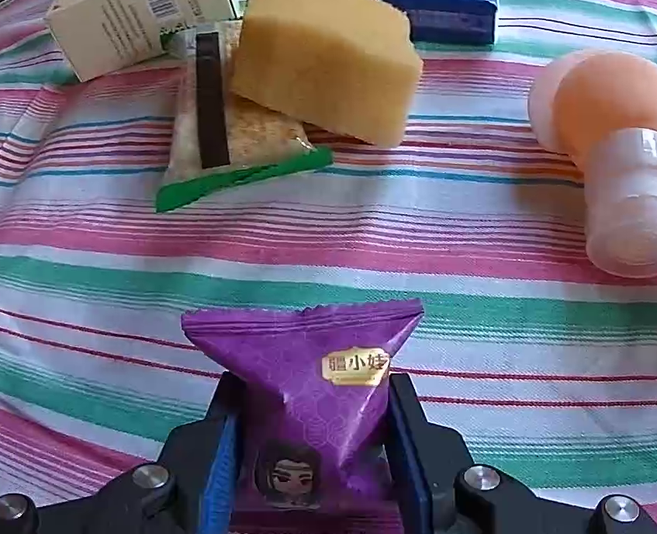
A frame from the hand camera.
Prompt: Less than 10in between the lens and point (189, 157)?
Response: Yes.

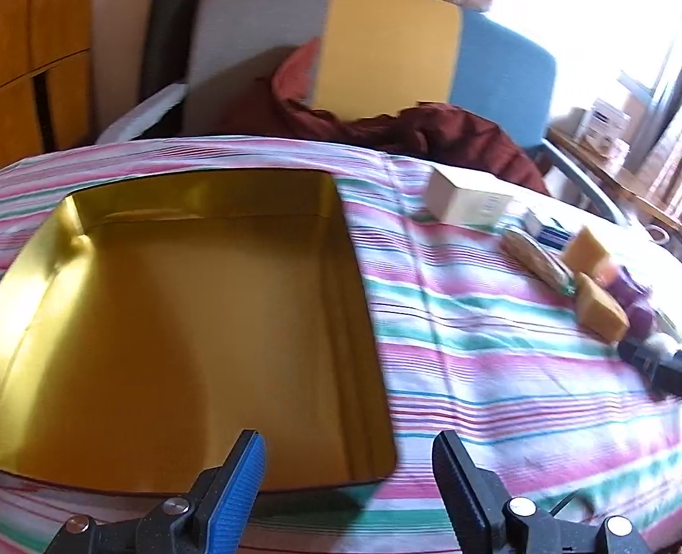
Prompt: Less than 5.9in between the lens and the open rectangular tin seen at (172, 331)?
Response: No.

